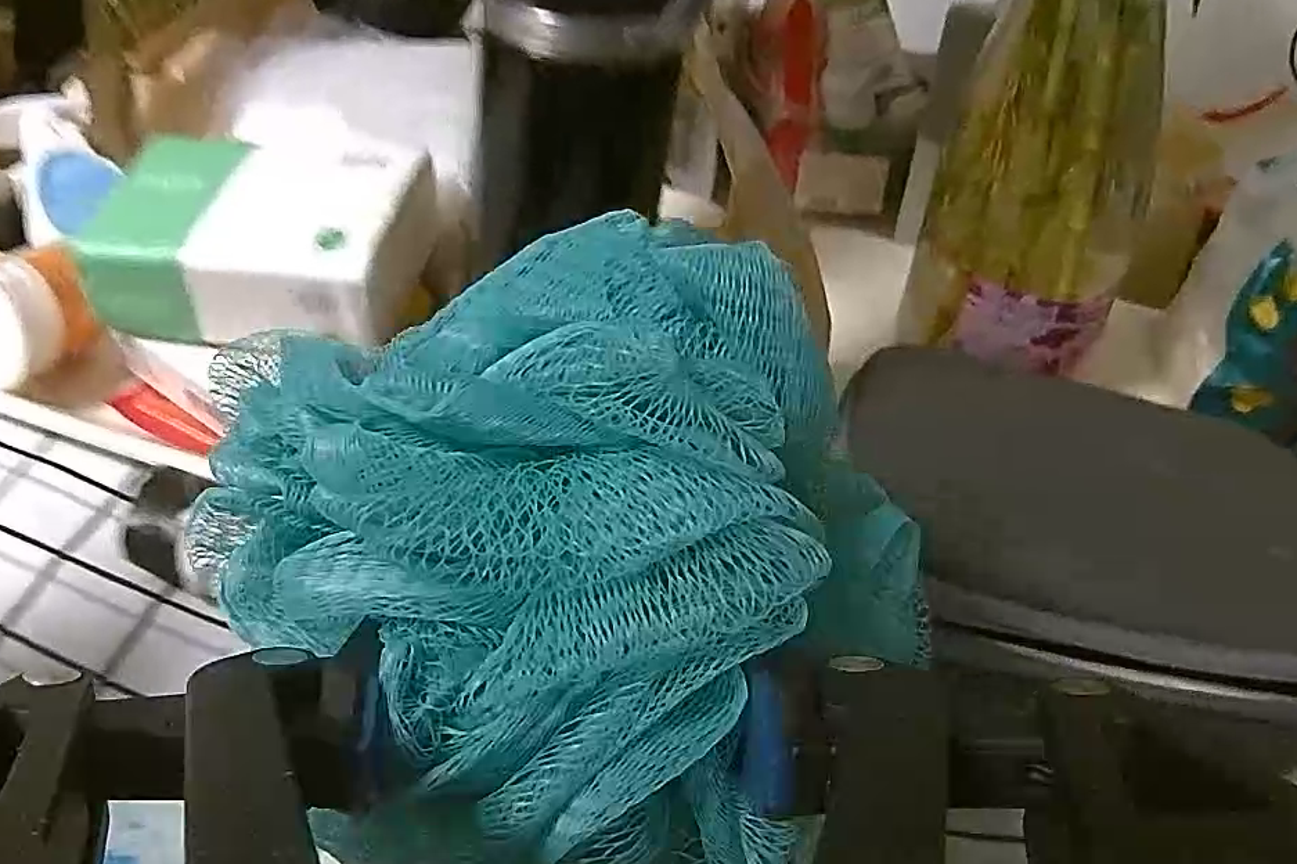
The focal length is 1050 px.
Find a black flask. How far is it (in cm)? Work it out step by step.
Position in the image: (583, 72)
Endpoints: (476, 47), (678, 90)
Size in pixels = sqrt((678 - 476)^2 + (90 - 47)^2) = 207 px
Physical size ≈ 6.2 cm
Depth = focal length * physical size / size in pixels = 1050 * 6.2 / 207 = 31.4 cm
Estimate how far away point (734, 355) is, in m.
0.124
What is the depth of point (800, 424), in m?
0.127
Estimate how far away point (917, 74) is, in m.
0.794
